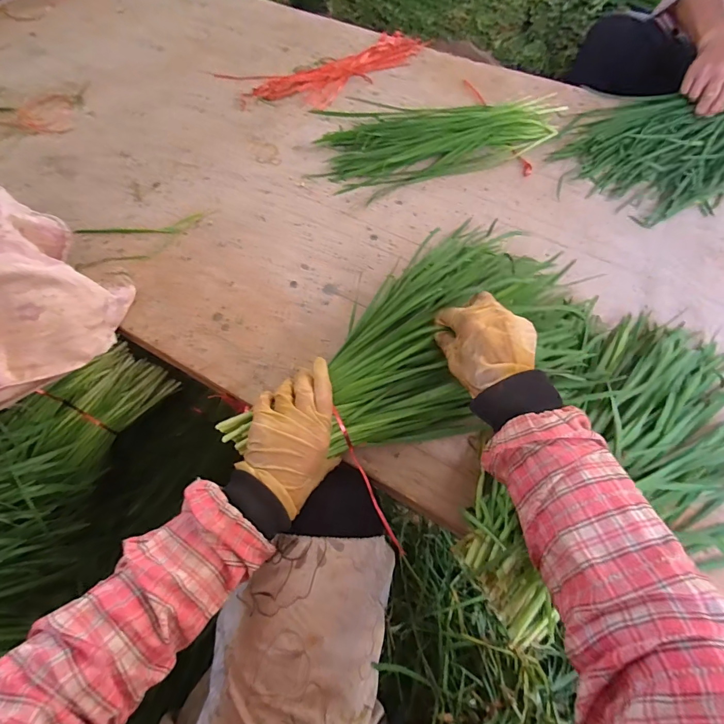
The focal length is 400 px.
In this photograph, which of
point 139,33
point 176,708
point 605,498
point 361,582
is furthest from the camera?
point 139,33

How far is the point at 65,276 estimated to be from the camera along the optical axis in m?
0.49

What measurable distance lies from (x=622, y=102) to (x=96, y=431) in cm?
109.2

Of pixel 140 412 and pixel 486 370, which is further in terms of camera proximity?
pixel 140 412

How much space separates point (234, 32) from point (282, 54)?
0.14m

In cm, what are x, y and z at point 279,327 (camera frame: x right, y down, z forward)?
(-11.6, -4.9, 55.6)

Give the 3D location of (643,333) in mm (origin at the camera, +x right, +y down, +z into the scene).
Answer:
(380, -38, 535)

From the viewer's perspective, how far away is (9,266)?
0.44 m

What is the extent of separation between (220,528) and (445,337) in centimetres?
28.0

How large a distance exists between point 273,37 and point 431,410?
0.95 meters

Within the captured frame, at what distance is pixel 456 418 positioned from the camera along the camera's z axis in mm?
465

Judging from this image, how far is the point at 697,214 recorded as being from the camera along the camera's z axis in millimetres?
639

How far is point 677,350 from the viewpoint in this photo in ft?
1.67

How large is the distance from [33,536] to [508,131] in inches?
37.62

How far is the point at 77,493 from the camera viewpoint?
1.812 feet

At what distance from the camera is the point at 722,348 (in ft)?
1.75

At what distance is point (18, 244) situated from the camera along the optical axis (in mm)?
469

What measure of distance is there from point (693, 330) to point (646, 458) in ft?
0.77

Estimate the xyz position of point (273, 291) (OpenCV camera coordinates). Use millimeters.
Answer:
(-130, -105, 584)

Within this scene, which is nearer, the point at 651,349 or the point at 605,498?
the point at 605,498

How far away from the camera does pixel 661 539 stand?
0.25 meters

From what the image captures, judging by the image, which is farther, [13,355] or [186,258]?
[186,258]

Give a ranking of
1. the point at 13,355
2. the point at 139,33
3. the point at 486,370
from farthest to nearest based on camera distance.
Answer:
the point at 139,33, the point at 13,355, the point at 486,370
